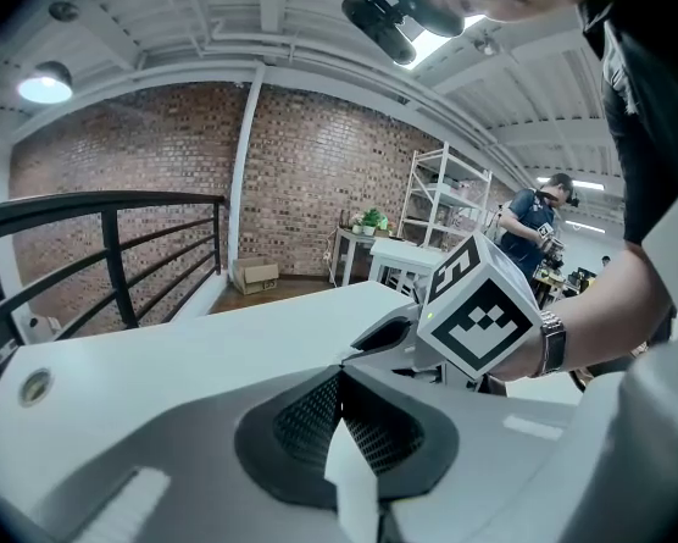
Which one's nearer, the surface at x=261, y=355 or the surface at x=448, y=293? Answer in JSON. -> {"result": "surface at x=448, y=293"}
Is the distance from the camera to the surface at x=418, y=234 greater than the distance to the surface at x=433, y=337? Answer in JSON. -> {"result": true}
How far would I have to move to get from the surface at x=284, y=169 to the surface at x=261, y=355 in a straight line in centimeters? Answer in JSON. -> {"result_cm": 219}
